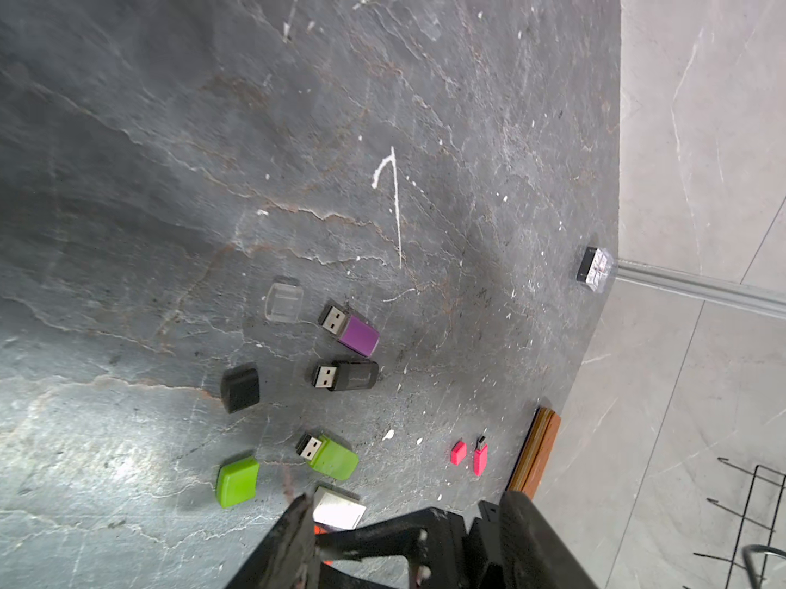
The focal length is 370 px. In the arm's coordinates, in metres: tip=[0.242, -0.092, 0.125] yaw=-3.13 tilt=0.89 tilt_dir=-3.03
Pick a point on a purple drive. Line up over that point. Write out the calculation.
Purple drive: pixel (354, 333)
Where the gripper would land: (211, 370)
Offset right in the image ≈ 0.077 m
Offset up in the image ≈ -0.009 m (measured in the arm's xy plane; from this camera angle, the point appears above the landing spot)
Image right, in the arm's axes = (cos(yaw), sin(yaw)) = (cos(-3.13), sin(-3.13)) = (-1.000, -0.012)
Image up, in the arm's axes = (-sin(yaw), cos(yaw)) = (0.012, -1.000)
Move = offset right * image right + offset up * image up = 0.077 * (-1.000, -0.012) + (-0.009) * (0.012, -1.000) = (-0.077, 0.008) m
Goal = tip + move = (0.242, -0.092) + (-0.077, 0.008) = (0.165, -0.084) m
Length of the move = sqrt((-0.077)^2 + 0.008^2) = 0.077 m
Lined up already (within 0.02 m)? 0.077 >= 0.02, so no
